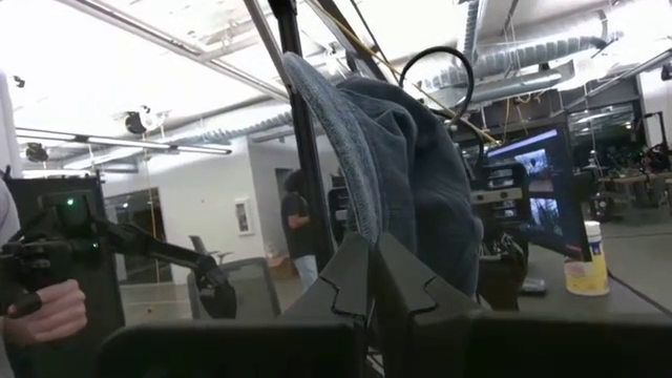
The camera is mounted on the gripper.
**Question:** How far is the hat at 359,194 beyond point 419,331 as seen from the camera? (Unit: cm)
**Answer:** 4 cm

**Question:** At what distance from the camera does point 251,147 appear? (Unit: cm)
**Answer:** 575 cm

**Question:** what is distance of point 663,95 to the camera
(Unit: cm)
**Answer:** 480 cm

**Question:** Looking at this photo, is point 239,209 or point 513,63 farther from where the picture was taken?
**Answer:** Point 239,209

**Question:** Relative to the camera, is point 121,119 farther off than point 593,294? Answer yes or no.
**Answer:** Yes

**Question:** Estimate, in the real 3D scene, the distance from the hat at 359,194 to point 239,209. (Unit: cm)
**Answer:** 573 cm

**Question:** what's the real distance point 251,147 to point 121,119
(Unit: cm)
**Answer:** 192 cm

